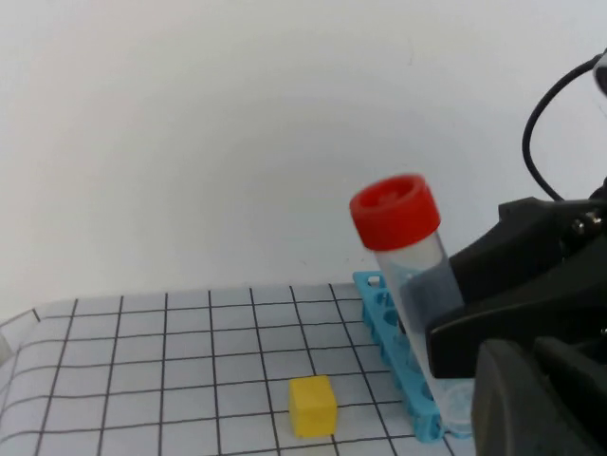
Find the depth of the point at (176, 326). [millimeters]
658
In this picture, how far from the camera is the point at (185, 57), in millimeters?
585
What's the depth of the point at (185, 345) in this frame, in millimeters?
630
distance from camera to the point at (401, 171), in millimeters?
687
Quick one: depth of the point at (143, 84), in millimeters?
589
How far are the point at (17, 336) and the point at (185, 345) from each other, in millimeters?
196
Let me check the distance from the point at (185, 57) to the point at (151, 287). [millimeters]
279
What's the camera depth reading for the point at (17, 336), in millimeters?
657
